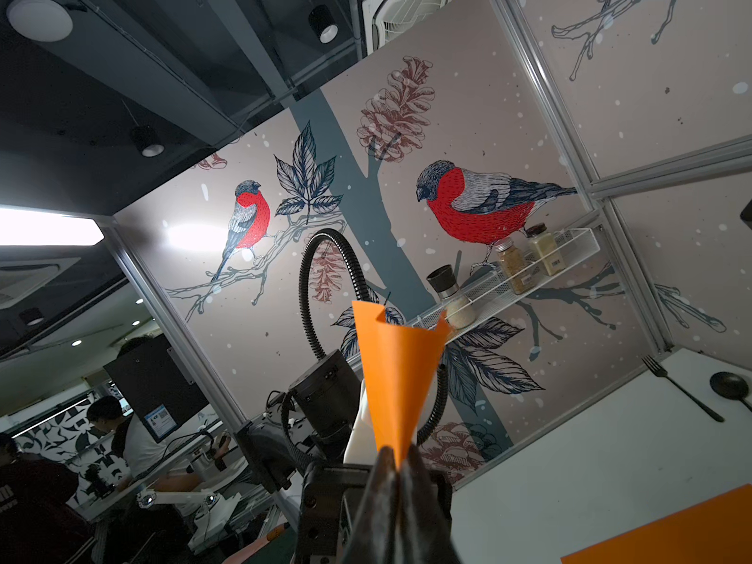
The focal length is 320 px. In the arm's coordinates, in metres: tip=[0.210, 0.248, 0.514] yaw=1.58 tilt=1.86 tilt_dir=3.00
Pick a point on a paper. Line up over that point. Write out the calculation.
Paper: pixel (397, 381)
Where the gripper would land: (395, 459)
Gap right in the picture ≈ 0.013 m
Gap up in the picture ≈ -0.007 m (as if seen from straight overhead; perspective puts the point's pixel above the landing spot)
Picture right, in the arm's axes = (cos(yaw), sin(yaw)) = (cos(1.58), sin(1.58)) = (-0.009, 1.000)
Picture up, in the arm's axes = (-sin(yaw), cos(yaw)) = (-1.000, -0.009)
Move = gap right * picture right + gap up * picture up = 0.013 * (-0.009, 1.000) + (-0.007) * (-1.000, -0.009) = (0.007, 0.013) m
Goal = tip + move = (0.210, 0.248) + (0.007, 0.013) = (0.217, 0.261) m
Length of the move = sqrt(0.007^2 + 0.013^2) = 0.015 m
Already lined up (within 0.02 m)? 0.015 < 0.02, so yes
